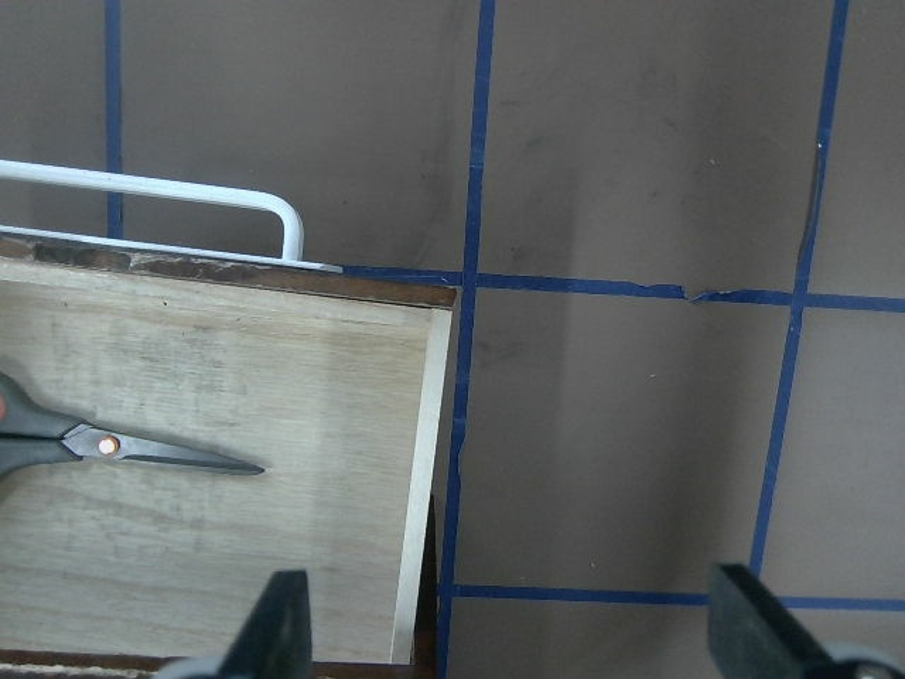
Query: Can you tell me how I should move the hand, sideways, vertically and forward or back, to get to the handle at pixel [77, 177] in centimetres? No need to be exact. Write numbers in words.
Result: left by nineteen centimetres / up by twelve centimetres / forward by fifteen centimetres
